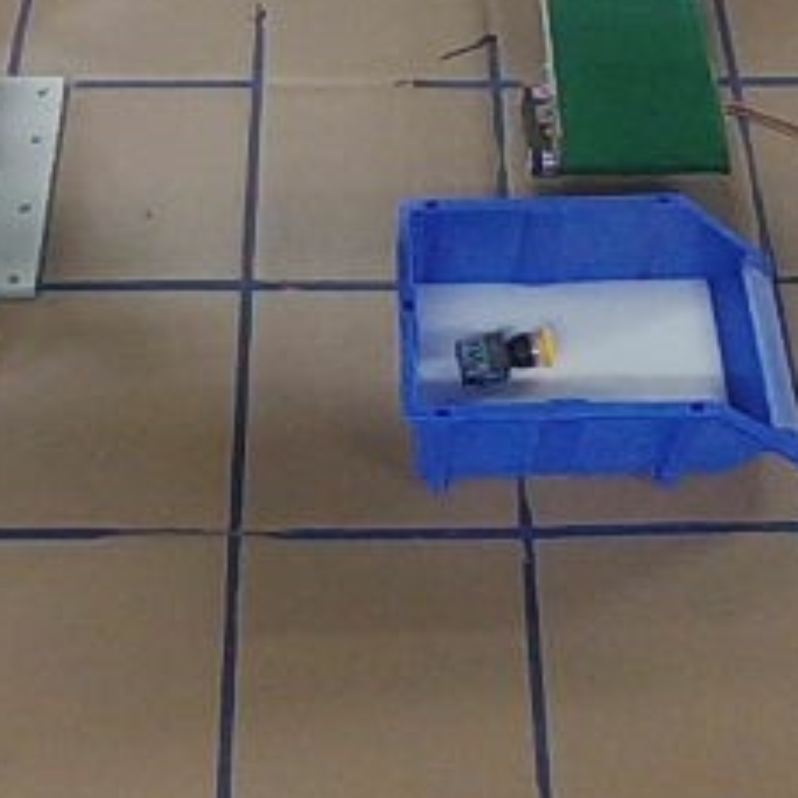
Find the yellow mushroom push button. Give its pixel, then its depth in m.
(484, 358), 1.079 m
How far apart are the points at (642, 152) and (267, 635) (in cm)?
54.1
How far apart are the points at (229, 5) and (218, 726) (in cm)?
74.3
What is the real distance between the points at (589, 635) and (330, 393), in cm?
30.0
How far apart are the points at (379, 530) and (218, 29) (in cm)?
57.3
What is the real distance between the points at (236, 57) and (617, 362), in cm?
50.9
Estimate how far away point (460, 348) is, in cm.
109.1
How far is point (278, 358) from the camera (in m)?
1.146
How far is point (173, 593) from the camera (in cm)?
103.8
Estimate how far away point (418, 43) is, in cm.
132.0
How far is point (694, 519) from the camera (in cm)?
106.2
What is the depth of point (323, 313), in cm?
116.4
